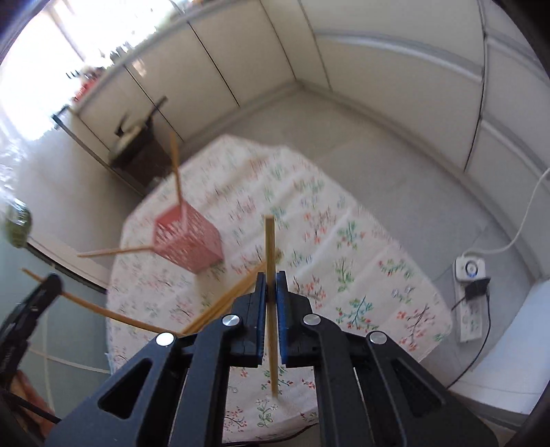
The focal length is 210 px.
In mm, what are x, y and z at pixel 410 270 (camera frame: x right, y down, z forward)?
(182, 56, 230)

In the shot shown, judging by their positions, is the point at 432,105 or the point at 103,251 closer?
the point at 432,105

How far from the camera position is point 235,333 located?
6.9cm

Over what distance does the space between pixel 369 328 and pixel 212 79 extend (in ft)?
4.187

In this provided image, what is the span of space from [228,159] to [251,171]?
0.295 feet

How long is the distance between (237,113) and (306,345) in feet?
4.426

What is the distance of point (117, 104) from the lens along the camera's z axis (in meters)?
0.787

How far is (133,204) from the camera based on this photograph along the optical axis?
1013 millimetres

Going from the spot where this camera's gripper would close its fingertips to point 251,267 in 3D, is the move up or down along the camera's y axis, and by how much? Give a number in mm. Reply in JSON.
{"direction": "down", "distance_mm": 24}

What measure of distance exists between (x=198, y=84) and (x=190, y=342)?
126.3cm

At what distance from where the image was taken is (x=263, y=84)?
107.7cm

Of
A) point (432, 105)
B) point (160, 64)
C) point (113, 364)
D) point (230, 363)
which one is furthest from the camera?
point (160, 64)

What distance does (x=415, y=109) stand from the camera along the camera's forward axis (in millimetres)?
465

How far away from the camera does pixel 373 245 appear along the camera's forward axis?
263mm

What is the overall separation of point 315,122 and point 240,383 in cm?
101.8

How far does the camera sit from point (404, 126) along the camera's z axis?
1.903ft

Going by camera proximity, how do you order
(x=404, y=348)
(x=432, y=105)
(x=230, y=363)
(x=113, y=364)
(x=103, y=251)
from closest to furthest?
(x=230, y=363), (x=404, y=348), (x=113, y=364), (x=432, y=105), (x=103, y=251)

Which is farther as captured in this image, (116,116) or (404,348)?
(116,116)

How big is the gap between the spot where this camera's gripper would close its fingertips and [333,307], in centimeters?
15.2

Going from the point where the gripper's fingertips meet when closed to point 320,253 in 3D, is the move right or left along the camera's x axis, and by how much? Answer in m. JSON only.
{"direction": "right", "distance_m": 0.067}

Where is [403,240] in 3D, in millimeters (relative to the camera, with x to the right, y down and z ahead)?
(356, 34, 495)

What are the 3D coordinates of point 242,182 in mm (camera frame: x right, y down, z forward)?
(-60, -96, 437)

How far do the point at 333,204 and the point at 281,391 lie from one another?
11.02 inches

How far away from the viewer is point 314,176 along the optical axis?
36.6cm

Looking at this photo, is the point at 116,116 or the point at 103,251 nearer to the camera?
the point at 103,251

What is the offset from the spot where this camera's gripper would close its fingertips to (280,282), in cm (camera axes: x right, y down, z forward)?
(0.3, -0.9, -2.4)

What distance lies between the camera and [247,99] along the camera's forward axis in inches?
44.08
